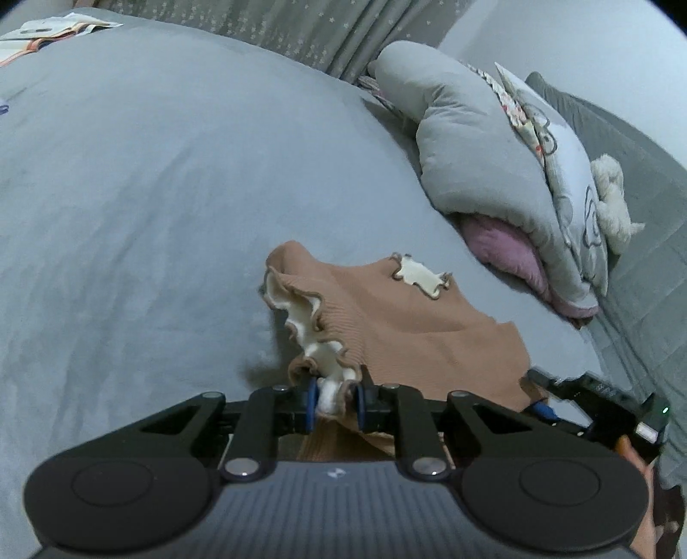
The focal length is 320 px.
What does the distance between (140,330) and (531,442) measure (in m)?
0.20

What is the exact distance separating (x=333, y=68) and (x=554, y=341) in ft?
7.16

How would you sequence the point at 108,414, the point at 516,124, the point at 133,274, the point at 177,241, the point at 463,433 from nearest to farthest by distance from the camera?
1. the point at 463,433
2. the point at 108,414
3. the point at 133,274
4. the point at 177,241
5. the point at 516,124

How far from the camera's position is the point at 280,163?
0.39m

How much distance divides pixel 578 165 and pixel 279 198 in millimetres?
674

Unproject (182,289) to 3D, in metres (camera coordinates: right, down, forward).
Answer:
(-0.109, -0.005, 0.209)

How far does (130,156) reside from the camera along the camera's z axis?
0.850ft

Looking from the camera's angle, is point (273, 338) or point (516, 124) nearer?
point (273, 338)

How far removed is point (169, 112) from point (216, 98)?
127 millimetres

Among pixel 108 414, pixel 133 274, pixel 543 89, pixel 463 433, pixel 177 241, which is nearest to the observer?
pixel 463 433

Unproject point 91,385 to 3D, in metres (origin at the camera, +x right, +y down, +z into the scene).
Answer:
(-0.139, 0.051, 0.136)

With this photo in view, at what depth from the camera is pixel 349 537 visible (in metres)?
0.04

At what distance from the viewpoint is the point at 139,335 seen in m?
0.17

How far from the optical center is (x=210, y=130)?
362 mm

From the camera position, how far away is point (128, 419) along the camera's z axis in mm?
139

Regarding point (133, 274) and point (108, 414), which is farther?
point (133, 274)

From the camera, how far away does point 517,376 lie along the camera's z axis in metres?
0.31

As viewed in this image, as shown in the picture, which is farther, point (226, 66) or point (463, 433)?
point (226, 66)

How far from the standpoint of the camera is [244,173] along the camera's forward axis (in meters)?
0.33

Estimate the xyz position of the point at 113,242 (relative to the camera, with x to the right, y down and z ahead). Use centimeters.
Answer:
(-16.8, -4.0, 19.7)

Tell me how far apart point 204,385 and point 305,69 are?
1.18 meters

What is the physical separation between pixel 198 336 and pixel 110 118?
1.077 ft

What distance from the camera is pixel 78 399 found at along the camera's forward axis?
5.00 inches
